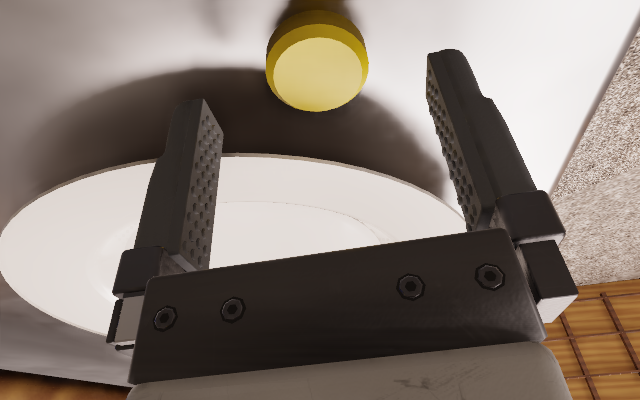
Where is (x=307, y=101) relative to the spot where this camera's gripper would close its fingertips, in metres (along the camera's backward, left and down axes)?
(-0.017, 0.003, -0.003)

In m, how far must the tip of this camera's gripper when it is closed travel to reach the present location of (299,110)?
0.036

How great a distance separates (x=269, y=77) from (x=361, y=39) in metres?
0.034

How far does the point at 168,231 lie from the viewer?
0.096 meters

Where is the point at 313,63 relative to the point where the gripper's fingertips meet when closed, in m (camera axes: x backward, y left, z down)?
(-0.004, 0.001, -0.012)

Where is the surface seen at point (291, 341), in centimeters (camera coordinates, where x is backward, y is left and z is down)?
(-6.5, 0.5, 2.3)

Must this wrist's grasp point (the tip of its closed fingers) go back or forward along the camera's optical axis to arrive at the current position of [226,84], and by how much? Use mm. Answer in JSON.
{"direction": "forward", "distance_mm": 22}

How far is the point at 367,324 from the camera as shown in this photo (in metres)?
0.064

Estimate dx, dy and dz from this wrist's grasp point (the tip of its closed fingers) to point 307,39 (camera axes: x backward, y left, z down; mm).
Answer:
(3, 3, -17)

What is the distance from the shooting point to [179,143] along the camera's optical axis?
0.368 ft

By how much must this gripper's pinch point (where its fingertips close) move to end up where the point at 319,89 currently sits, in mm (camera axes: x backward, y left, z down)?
(-13, -1, -6)

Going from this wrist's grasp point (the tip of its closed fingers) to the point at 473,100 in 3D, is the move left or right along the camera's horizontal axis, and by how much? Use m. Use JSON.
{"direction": "right", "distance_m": 0.040}

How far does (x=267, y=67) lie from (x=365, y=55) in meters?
0.033

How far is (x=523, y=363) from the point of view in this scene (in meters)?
0.056

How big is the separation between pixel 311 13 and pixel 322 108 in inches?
1.31

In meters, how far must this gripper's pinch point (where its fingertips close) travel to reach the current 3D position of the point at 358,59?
0.019

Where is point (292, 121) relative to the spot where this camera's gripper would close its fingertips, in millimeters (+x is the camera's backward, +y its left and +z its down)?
(-40, 11, 0)

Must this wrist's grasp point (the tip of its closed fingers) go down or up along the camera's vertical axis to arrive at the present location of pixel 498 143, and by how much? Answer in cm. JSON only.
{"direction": "down", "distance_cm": 2.0}

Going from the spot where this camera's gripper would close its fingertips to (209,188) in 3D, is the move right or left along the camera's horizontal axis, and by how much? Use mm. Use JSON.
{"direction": "left", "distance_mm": 32}

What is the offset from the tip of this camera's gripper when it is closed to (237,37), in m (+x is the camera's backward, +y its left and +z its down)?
(-0.007, 0.027, -0.022)
